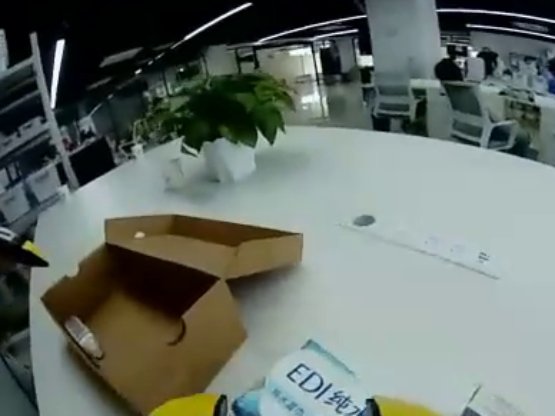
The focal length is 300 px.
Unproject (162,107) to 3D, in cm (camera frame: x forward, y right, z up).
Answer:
(75.6, -31.2, 28.2)

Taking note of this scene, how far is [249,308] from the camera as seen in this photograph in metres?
0.372

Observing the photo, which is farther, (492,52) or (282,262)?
(492,52)

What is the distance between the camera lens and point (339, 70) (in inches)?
219.79

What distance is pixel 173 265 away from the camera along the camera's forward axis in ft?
1.124

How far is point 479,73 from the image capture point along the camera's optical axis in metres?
4.064

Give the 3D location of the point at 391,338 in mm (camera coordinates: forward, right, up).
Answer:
(283, 121, -136)

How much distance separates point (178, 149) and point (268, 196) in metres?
1.053

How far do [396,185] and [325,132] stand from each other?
615 mm

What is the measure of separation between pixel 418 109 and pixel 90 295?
10.923 ft

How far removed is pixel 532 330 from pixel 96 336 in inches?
22.94

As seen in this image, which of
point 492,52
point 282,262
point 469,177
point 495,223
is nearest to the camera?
point 282,262

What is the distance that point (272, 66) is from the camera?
18.812 feet

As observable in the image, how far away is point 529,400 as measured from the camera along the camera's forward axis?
16.2 centimetres

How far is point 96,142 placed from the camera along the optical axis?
253.4 centimetres

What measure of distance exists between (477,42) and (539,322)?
20.921 feet

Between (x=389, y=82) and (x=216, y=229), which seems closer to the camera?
(x=216, y=229)

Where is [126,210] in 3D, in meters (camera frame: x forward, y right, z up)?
(0.846, -0.461, 0.006)

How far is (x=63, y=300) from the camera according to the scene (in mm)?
375

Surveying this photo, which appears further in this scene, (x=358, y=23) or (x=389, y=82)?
(x=358, y=23)

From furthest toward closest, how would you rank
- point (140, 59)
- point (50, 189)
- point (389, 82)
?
point (140, 59) → point (389, 82) → point (50, 189)

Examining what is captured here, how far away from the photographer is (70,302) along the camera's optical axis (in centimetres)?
38.5

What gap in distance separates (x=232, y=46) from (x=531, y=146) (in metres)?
5.531
